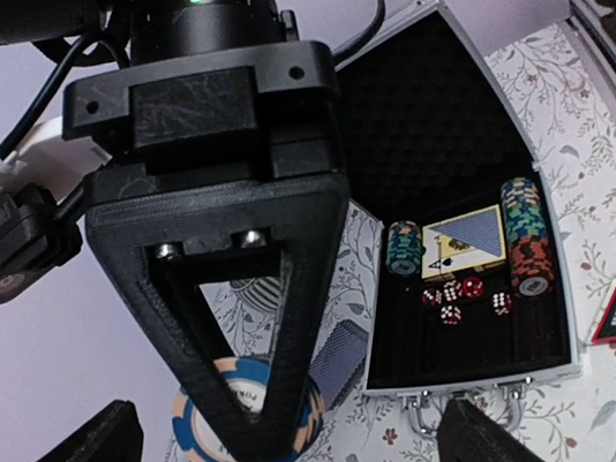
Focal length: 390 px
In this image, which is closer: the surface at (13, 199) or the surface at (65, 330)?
the surface at (13, 199)
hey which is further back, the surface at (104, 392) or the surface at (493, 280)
the surface at (104, 392)
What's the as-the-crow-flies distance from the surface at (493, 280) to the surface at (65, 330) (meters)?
0.596 metres
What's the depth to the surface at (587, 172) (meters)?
0.333 metres
